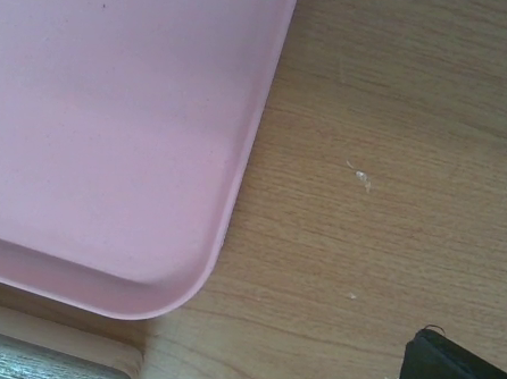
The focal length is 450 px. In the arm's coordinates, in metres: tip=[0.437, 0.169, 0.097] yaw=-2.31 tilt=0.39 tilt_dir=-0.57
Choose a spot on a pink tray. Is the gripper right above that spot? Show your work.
Pink tray: at (47, 84)
Where the gripper would land: (207, 271)
Error right in the image ≈ -0.063 m
Error up in the image ≈ 0.071 m
Image right, in the arm's axes = (cos(yaw), sin(yaw)) = (cos(-2.31), sin(-2.31)) = (-0.674, -0.739)
Image up, in the arm's axes = (-sin(yaw), cos(yaw)) = (0.739, -0.674)
Move = error right × image right + error up × image up = -0.063 × (-0.674, -0.739) + 0.071 × (0.739, -0.674) = (0.095, -0.001) m
New position = tip + move = (0.437, 0.169) + (0.095, -0.001) = (0.532, 0.168) m
Length of the move = √(0.095² + (-0.001)²) = 0.095 m
Lined up (within 0.02 m)? 0.095 ≥ 0.02, so no
